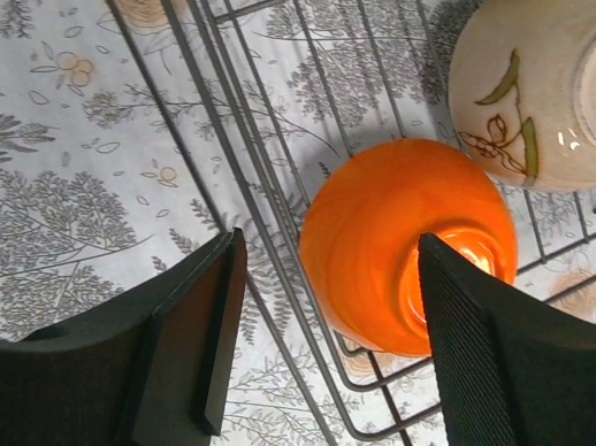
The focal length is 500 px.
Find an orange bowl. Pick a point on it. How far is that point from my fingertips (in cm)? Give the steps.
Where the fingertips would meet: at (328, 237), depth ~ 14.9 cm
Orange bowl: at (410, 190), depth ~ 22.1 cm
Ahead = object depth - fingertip depth = 22.1 - 14.9 = 7.2 cm
Right of the fingertips ~ 3.5 cm
Down from the fingertips ~ -1.2 cm
Total distance = sqrt(ahead**2 + right**2 + down**2) = sqrt(7.2**2 + 3.5**2 + (-1.2)**2) = 8.1 cm
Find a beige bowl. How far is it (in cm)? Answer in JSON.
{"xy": [568, 72], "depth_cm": 21.0}
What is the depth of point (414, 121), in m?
0.286
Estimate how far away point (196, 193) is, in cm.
26.5
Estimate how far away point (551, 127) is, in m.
0.218
